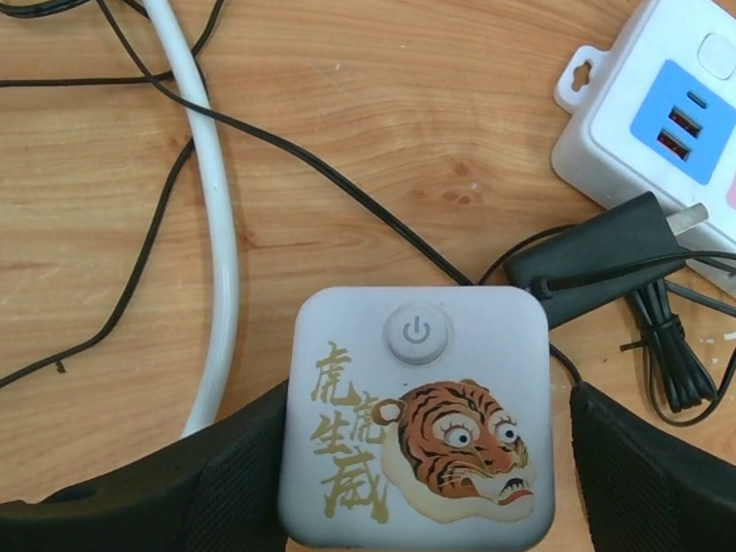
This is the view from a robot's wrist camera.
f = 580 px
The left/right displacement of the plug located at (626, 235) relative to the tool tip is 2.1 inches to the right.
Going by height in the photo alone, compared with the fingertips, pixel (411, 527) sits lower.
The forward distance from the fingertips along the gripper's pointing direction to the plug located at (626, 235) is 1.9 inches.
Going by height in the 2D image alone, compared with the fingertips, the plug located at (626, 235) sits higher.
